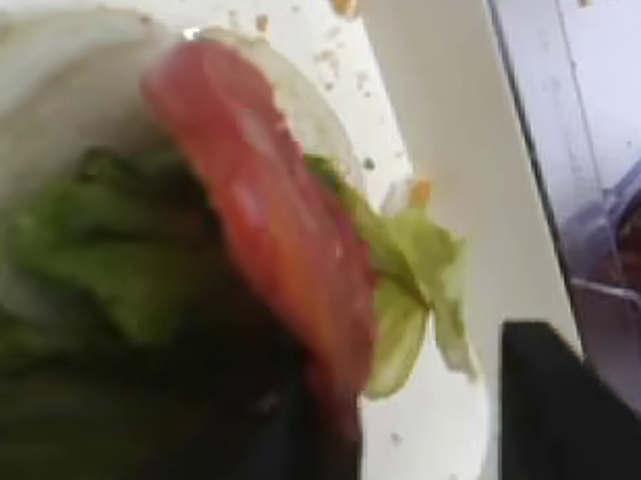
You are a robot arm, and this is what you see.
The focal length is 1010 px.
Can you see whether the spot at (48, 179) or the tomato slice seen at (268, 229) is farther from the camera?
spot at (48, 179)
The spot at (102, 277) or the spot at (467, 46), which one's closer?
spot at (102, 277)
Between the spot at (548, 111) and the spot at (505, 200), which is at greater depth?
spot at (548, 111)
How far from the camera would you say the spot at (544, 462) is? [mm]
94
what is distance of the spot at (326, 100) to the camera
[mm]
179
